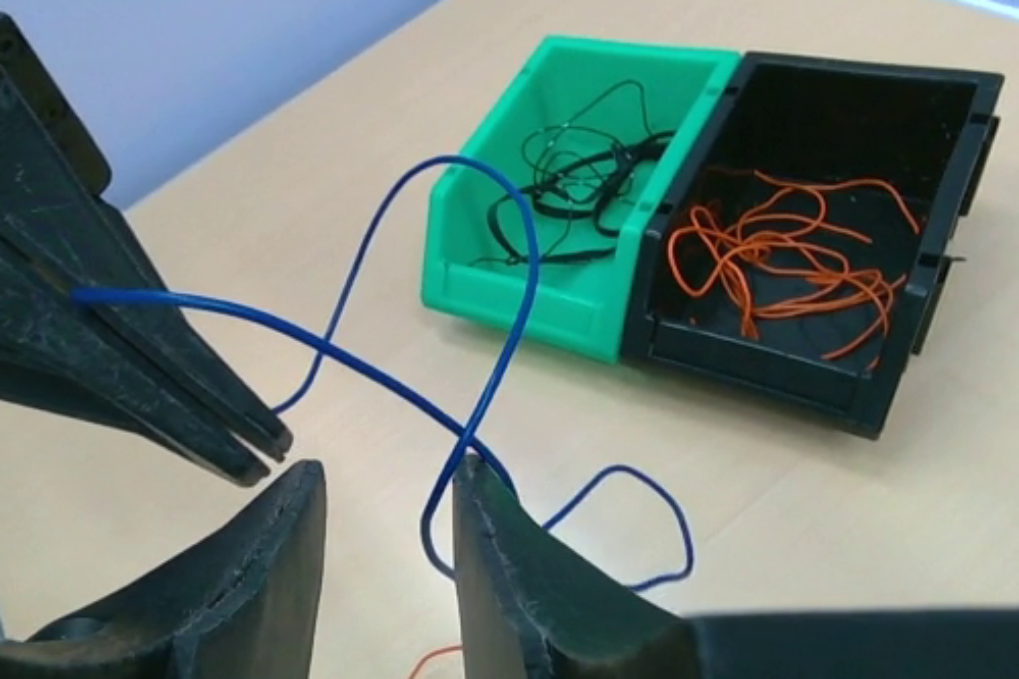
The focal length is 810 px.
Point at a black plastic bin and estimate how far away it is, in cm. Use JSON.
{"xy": [799, 119], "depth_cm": 43.2}
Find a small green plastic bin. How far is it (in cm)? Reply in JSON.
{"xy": [467, 282], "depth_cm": 44.0}
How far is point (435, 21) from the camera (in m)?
0.691
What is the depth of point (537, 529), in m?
0.106
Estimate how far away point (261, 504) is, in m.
0.116
